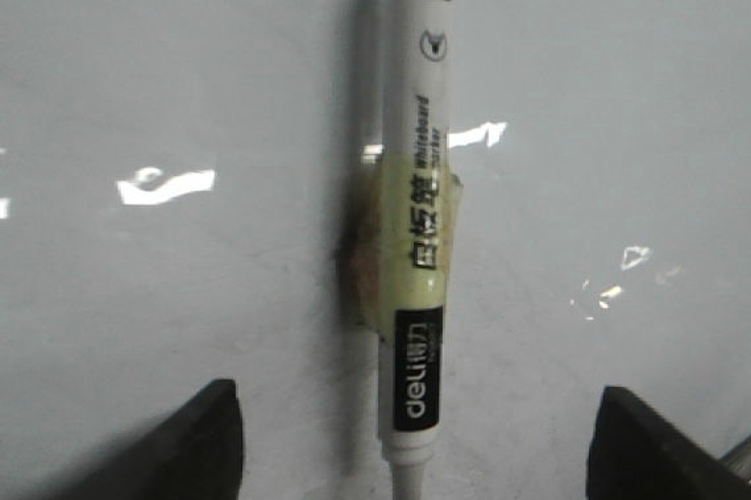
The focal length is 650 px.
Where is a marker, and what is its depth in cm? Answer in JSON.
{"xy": [414, 244], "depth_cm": 13.9}
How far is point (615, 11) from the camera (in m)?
0.216
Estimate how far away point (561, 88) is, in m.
0.205
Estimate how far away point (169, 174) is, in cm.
13.9
